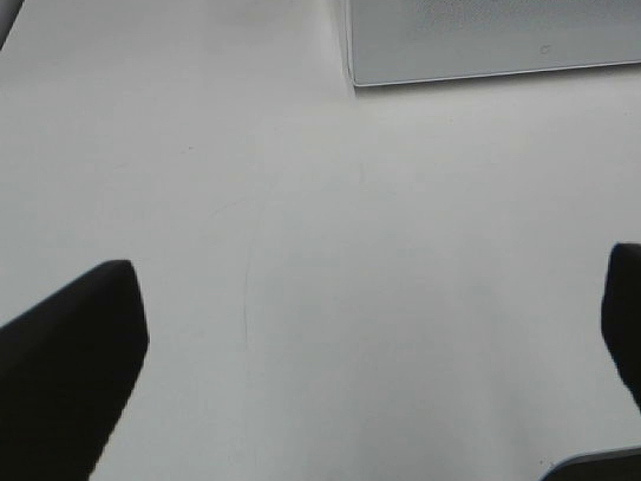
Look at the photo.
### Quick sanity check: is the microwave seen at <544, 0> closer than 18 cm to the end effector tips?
no

